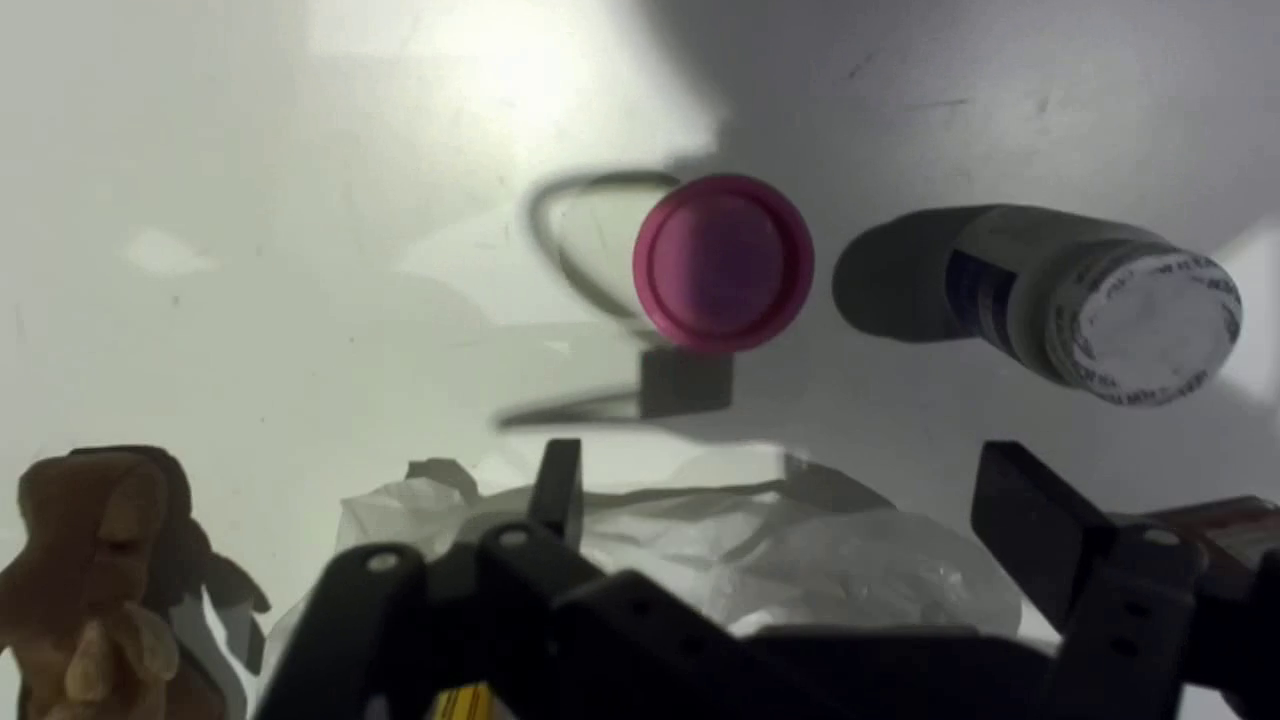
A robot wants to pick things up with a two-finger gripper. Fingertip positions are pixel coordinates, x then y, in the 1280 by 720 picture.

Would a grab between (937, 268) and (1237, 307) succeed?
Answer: Yes

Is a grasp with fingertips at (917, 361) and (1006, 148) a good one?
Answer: No

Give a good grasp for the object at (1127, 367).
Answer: [[1016, 401], [1154, 187]]

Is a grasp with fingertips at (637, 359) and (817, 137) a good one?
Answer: Yes

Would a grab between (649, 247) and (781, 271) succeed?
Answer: No

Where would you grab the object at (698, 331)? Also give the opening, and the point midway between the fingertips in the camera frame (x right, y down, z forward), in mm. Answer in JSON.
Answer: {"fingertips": [[609, 284], [829, 212]], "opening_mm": 73, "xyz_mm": [23, -36, 233]}

